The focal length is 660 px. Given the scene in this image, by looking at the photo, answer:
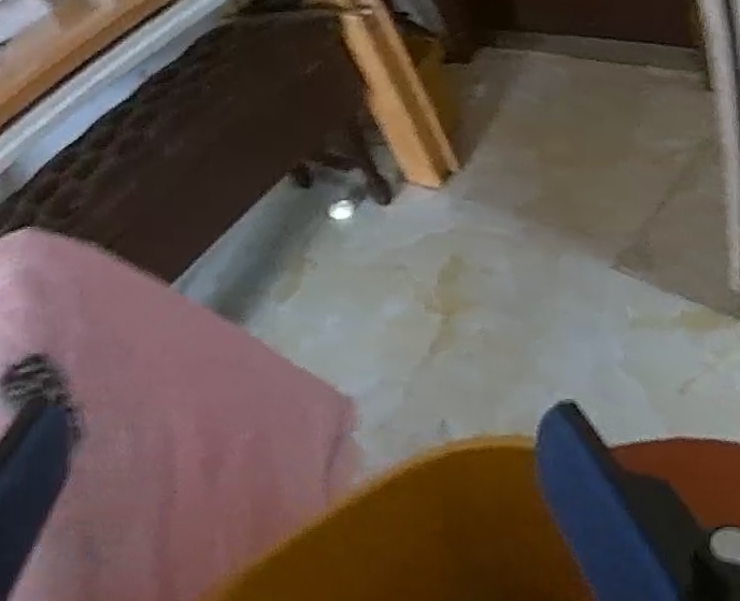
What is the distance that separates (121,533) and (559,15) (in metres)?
1.740

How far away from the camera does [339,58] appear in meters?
1.310

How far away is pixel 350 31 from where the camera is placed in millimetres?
1294

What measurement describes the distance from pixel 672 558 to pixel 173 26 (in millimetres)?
1138

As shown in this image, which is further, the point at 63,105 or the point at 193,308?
the point at 63,105

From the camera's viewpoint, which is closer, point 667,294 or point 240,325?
point 667,294

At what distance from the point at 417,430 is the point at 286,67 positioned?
72.2cm

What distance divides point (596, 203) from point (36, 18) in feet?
4.603

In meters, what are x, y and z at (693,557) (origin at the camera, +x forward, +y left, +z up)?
(0.073, -0.041, -0.033)

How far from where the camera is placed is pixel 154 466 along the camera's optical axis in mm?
306

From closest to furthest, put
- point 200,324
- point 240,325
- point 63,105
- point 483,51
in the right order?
point 200,324 → point 63,105 → point 240,325 → point 483,51

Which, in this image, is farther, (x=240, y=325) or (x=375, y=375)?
(x=240, y=325)

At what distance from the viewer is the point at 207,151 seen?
3.779 ft

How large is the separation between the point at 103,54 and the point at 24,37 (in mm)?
489

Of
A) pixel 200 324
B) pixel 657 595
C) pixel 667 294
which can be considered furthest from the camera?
pixel 667 294

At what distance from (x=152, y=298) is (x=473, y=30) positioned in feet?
5.810

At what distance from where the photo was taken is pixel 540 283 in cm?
120.7

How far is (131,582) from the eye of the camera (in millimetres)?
245

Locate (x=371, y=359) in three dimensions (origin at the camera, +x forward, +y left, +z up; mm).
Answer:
(1242, -4, -110)

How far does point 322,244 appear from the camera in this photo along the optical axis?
5.071 feet

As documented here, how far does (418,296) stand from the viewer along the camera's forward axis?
4.308ft

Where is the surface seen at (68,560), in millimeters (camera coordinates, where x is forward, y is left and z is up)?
(198, 100, -91)

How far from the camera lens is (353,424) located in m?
0.520
